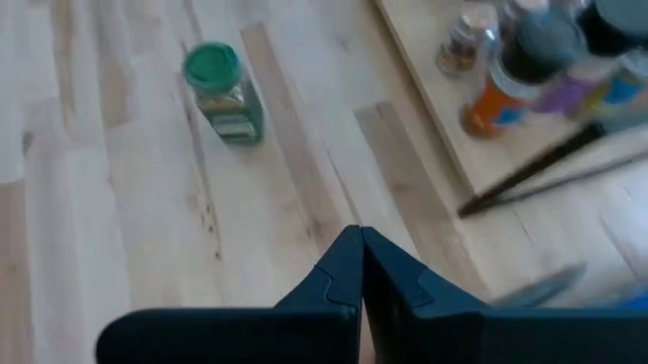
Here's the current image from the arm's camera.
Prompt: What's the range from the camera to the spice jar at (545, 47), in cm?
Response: 19.8 centimeters.

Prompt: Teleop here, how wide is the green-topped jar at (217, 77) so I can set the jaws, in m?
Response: 0.050 meters.

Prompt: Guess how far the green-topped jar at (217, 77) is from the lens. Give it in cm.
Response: 25.0 centimeters.

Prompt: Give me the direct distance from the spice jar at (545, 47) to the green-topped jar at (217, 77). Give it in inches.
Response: 8.8 inches.

